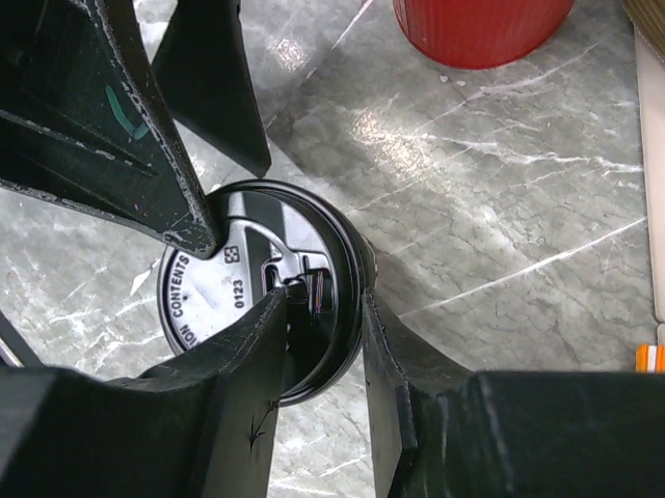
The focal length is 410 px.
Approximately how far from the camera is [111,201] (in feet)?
0.47

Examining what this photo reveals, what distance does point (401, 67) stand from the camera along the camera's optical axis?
0.25m

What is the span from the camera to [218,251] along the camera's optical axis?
0.16m

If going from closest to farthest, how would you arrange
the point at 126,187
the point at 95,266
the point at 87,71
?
the point at 87,71 < the point at 126,187 < the point at 95,266

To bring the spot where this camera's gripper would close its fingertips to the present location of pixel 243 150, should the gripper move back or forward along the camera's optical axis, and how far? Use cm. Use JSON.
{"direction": "forward", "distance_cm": 7.6}

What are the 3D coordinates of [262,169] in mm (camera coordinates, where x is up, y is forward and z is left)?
(44, 231, 44)

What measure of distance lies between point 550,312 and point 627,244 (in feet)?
0.18

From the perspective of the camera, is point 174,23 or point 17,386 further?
point 174,23

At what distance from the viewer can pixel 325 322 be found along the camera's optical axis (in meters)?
0.14

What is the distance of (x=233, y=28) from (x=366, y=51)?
0.306 ft

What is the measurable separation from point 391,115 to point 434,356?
0.20m

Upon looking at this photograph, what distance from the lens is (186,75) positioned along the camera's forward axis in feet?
0.68

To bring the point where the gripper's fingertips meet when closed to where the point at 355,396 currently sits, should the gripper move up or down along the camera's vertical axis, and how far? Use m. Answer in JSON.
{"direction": "down", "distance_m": 0.080}

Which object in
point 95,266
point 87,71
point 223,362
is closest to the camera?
point 223,362

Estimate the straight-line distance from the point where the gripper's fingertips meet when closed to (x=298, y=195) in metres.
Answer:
0.04

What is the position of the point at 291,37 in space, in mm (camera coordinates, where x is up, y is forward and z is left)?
(138, 269, 32)

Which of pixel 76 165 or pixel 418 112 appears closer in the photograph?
pixel 76 165

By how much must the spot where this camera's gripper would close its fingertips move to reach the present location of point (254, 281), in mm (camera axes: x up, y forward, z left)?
(6, 2, 27)

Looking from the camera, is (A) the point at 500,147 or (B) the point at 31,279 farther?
(B) the point at 31,279

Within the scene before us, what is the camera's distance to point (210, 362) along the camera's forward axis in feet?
0.27

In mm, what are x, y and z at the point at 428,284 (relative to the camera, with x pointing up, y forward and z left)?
(-24, 254, -55)

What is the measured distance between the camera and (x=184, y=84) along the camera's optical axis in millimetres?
210

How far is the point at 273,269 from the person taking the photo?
0.494ft

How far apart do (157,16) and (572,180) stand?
0.30 meters

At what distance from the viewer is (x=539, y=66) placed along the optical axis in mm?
234

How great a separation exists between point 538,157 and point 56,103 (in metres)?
0.23

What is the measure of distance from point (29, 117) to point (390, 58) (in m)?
0.20
